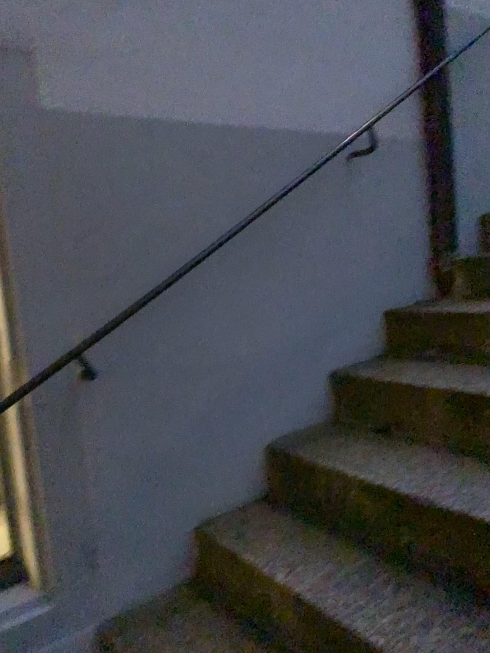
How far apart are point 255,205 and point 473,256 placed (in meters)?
1.02

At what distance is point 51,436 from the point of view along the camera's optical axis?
151 centimetres

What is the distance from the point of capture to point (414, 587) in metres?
1.34

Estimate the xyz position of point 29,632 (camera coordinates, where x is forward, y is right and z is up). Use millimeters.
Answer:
(1490, -555, -790)

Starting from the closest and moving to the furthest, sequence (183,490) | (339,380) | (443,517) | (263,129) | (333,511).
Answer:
(443,517)
(333,511)
(183,490)
(263,129)
(339,380)

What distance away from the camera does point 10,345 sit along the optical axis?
4.76ft

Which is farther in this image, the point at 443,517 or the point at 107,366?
the point at 107,366

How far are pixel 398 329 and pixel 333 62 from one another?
1023 mm

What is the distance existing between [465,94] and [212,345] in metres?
1.66

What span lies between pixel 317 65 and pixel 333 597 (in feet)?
5.71

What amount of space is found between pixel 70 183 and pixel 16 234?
200 millimetres

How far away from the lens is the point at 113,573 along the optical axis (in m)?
1.62

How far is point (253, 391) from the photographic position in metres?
1.92

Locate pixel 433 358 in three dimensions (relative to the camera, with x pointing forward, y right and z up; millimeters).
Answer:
(2071, 678, -115)

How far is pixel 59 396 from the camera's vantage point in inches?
59.5

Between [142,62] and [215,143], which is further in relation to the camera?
[215,143]

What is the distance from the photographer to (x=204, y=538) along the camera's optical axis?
1.68 meters

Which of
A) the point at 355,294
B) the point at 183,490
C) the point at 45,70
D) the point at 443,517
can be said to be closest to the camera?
the point at 443,517

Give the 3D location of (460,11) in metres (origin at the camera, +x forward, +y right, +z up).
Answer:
(2.58, 0.98, 1.43)

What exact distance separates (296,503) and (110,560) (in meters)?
0.56

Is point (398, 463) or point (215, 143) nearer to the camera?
point (398, 463)

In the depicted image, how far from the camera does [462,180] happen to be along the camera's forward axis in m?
2.52

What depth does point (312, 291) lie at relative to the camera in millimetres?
2078
